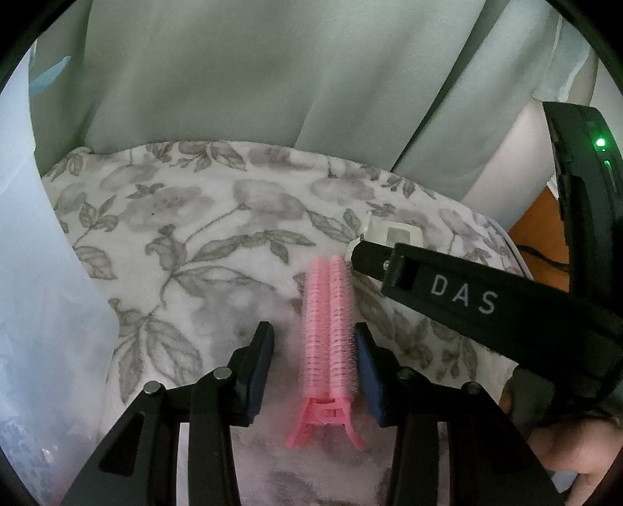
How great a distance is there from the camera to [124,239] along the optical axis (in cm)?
14.2

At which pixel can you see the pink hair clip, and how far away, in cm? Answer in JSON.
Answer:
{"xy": [329, 343], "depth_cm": 11.8}

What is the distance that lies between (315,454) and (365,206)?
0.206 metres

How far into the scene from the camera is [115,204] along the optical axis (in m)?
0.160

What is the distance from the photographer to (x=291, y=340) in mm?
130

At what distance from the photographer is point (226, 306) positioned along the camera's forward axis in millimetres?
134

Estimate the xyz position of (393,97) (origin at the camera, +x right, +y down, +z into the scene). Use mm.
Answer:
(77, -154, 177)

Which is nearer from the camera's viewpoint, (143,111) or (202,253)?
(202,253)

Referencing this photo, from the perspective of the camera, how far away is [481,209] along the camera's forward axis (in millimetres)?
298

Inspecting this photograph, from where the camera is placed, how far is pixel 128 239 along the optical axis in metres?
0.143

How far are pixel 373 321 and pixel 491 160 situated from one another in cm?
27.8

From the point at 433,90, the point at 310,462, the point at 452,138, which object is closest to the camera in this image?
the point at 310,462

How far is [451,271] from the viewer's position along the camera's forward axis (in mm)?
67

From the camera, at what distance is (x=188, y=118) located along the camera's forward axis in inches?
8.14

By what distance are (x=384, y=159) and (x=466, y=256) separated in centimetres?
14.1

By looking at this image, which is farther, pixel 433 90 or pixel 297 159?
pixel 297 159

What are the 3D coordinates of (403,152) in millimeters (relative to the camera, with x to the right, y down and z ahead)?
(104, -123, 237)

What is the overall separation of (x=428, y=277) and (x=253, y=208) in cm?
15.2

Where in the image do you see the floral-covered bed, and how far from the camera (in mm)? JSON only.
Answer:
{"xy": [194, 241], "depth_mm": 157}
